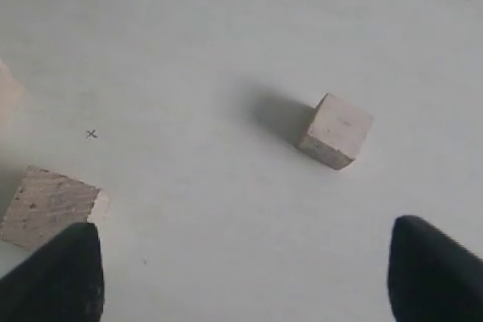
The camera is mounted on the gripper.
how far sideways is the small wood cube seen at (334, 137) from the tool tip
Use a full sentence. The side-to-side move that centers the gripper on the small wood cube seen at (334, 137) is 0.071 m to the right.
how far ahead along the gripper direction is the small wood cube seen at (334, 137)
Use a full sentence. In the pointing direction, the distance still to close between the jaws and the small wood cube seen at (334, 137) is 0.236 m.
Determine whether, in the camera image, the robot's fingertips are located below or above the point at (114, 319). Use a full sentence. In the camera image, the robot's fingertips are above the point at (114, 319).
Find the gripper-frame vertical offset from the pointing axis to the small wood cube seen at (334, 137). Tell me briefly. Move the gripper 0.068 m down.
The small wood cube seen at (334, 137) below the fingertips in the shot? No.
